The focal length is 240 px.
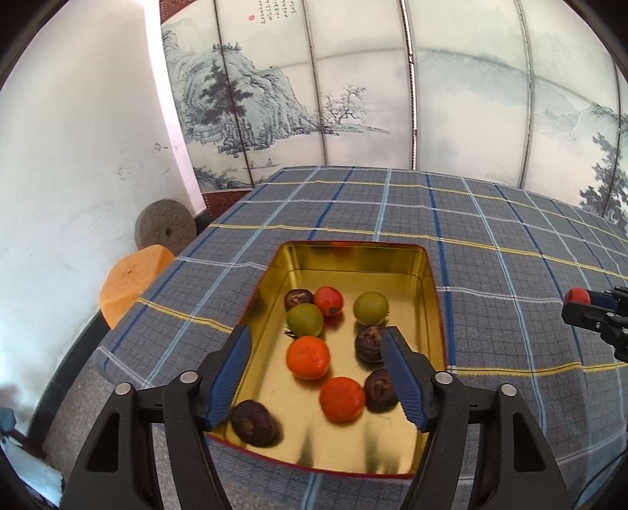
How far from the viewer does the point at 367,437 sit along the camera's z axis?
15.9 centimetres

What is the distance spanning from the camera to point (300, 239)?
0.391m

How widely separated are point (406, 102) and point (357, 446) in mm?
1004

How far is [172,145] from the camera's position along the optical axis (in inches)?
53.01

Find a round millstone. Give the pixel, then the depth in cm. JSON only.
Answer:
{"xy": [165, 230], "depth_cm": 134.9}

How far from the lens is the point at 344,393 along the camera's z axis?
0.549 ft

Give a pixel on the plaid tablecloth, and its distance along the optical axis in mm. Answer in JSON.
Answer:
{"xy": [491, 243], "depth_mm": 323}

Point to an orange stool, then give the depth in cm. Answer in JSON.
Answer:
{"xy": [132, 279], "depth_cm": 64.9}

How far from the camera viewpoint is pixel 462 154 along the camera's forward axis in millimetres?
747

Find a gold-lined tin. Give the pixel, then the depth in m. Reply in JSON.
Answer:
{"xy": [430, 298], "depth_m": 0.222}

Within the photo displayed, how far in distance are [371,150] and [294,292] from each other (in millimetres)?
920

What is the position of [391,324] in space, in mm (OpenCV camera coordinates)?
(82, 63, 245)

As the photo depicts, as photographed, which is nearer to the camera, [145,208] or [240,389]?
[240,389]

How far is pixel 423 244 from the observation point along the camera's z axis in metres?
0.339

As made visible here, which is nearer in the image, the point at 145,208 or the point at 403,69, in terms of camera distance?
the point at 403,69

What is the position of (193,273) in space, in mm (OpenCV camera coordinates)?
(-198, 13, 359)

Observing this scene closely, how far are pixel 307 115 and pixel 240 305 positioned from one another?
1102 millimetres

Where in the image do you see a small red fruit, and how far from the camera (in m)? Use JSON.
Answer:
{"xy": [329, 300], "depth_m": 0.249}

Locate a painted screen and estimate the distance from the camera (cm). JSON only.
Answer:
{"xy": [353, 98], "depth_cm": 85.5}

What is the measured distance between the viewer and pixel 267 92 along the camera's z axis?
1.004 m

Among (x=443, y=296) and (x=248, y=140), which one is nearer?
(x=443, y=296)

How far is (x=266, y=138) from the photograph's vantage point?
1.195 meters

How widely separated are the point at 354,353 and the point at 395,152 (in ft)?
3.016
